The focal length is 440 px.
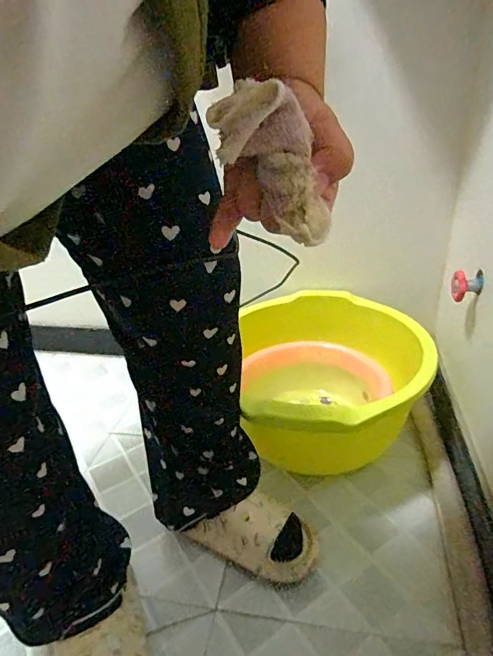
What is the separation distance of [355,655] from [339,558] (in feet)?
0.416

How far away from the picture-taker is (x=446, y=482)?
69.5cm

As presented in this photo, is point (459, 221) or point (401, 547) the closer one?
point (401, 547)

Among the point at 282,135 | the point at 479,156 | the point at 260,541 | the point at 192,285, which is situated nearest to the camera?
the point at 282,135

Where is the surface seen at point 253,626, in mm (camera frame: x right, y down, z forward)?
(9, 376, 548)

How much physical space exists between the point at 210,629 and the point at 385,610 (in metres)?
0.224

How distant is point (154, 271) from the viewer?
432mm

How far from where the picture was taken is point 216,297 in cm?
45.5

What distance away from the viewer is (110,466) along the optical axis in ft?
2.718

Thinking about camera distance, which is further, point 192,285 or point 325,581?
point 325,581

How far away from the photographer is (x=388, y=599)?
569 millimetres

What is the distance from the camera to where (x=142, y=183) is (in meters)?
0.402

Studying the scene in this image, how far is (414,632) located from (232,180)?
1.872 ft

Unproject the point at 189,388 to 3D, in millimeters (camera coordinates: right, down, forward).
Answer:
(-68, 73, 520)

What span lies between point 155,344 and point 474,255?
0.611m

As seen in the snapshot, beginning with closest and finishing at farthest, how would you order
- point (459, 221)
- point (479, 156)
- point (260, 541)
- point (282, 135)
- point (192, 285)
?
point (282, 135)
point (192, 285)
point (260, 541)
point (479, 156)
point (459, 221)

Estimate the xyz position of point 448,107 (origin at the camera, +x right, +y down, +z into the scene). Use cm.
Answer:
(36.1, -39.4, 77.8)

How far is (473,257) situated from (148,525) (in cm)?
76.1

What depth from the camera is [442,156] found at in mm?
816

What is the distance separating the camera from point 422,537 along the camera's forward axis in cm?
63.7

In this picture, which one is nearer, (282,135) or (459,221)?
(282,135)

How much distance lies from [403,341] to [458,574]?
14.35 inches

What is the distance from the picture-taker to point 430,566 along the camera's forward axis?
0.598 meters
